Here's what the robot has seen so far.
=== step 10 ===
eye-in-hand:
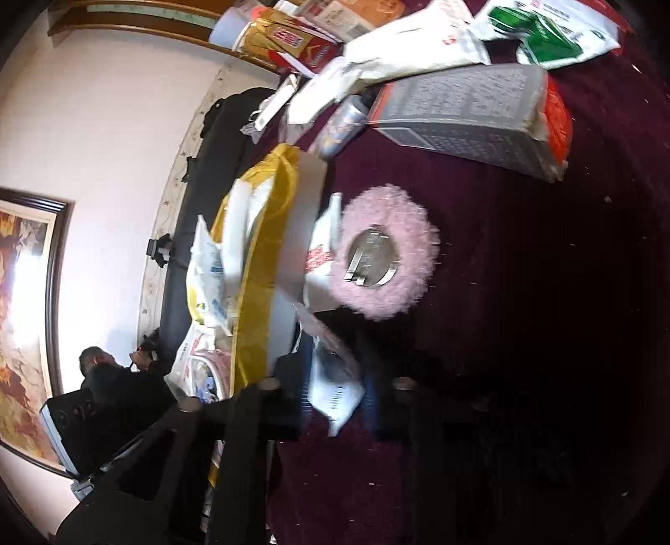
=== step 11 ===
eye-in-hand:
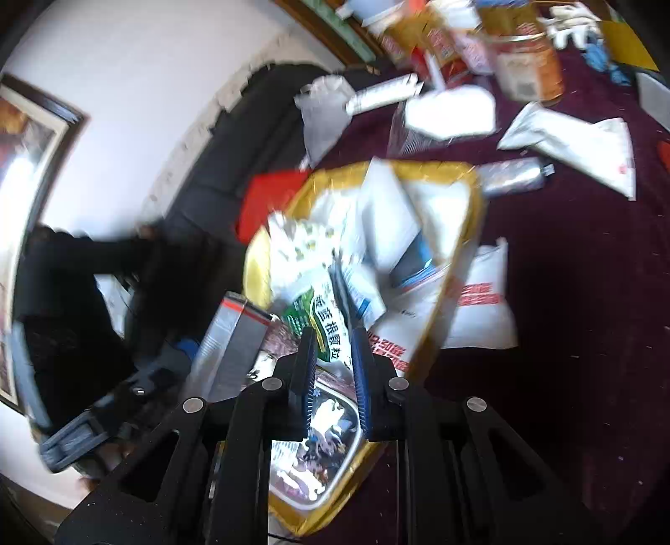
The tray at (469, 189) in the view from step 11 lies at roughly 5.3 in from the camera.
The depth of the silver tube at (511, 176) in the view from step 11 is 5.4 in.
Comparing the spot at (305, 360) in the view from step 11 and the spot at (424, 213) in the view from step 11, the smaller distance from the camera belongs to the spot at (305, 360) in the view from step 11.
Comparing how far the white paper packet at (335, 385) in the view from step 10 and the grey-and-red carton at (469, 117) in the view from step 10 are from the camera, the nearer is the grey-and-red carton.
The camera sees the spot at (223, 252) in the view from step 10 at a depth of 6.6 in.
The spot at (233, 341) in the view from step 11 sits 6.0 in from the camera.
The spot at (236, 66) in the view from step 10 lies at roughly 45.7 in from the camera.
